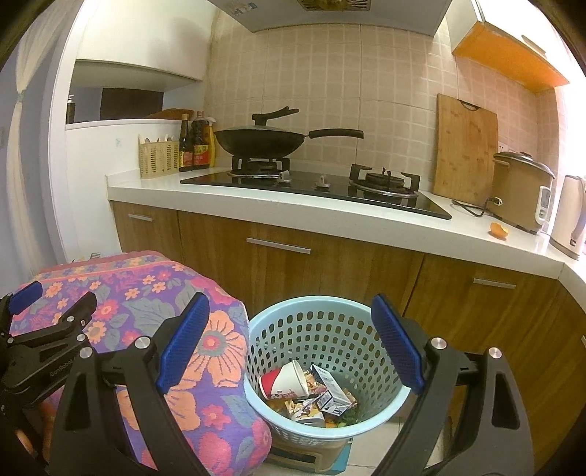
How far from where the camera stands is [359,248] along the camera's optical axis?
424mm

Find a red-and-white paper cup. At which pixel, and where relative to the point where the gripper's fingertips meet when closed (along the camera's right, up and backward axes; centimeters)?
(289, 379), offset (-0.5, -20.6, -20.5)

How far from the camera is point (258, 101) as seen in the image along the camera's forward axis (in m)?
0.92

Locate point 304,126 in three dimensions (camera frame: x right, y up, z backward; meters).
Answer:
(0.054, 0.492, -0.907)

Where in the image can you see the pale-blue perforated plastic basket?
(366,311)

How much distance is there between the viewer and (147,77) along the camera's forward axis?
703 millimetres

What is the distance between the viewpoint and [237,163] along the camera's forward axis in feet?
2.58

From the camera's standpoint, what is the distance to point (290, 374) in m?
0.34

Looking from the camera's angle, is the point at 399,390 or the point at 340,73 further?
the point at 340,73

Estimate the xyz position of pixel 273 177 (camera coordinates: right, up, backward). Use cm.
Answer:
(-5.8, 19.2, -69.4)

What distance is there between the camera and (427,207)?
0.46 meters

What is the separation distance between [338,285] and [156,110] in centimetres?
140.7

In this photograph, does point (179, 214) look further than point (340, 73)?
No

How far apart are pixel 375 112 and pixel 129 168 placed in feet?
3.38

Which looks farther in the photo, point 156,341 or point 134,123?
point 134,123

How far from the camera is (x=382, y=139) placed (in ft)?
2.70

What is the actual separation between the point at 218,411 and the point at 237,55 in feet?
4.33

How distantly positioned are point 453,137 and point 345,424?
1.01 meters

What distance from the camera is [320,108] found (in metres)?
0.85
